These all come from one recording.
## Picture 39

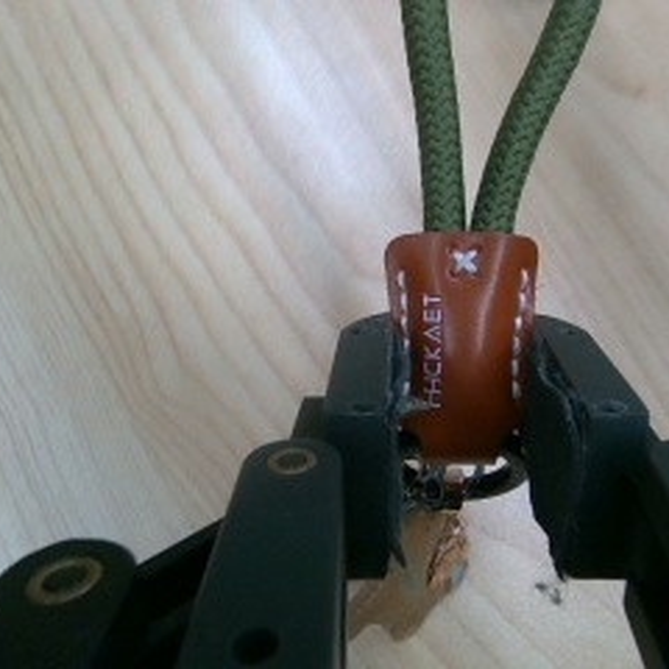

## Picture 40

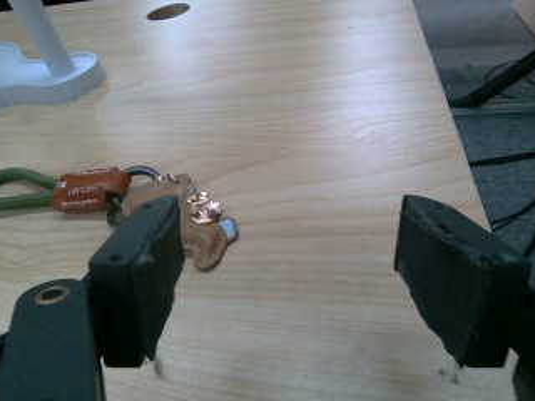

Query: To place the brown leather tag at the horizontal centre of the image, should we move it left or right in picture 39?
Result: left
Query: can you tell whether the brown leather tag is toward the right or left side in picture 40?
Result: left
